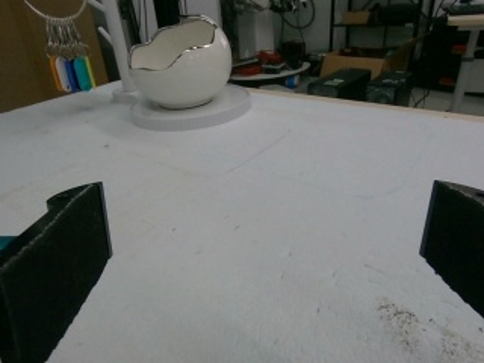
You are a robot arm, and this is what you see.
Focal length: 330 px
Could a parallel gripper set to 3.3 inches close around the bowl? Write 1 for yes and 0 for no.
0

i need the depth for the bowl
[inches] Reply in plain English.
Maybe 14.8 inches.

